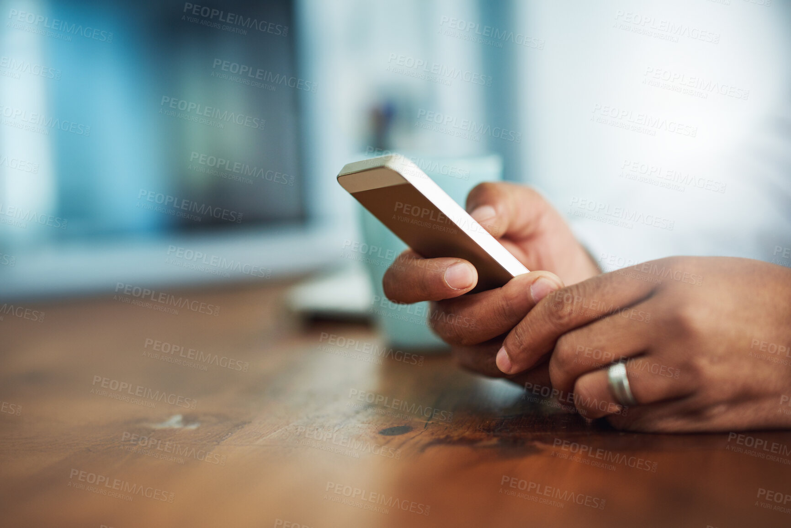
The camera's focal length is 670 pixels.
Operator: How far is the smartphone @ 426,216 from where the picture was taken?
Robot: roughly 28.5 cm
